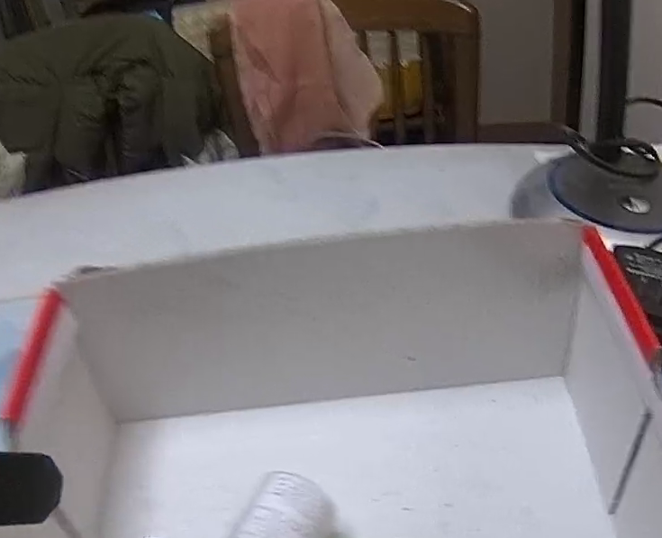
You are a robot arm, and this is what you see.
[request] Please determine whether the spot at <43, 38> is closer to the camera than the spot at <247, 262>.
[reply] No
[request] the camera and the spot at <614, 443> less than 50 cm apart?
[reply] Yes
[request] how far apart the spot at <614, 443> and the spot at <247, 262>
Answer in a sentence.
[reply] The distance of the spot at <614, 443> from the spot at <247, 262> is about 20.3 cm.
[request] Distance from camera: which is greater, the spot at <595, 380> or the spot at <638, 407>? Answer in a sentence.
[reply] Seen from the camera, of the spot at <595, 380> and the spot at <638, 407> the further one is the spot at <595, 380>.
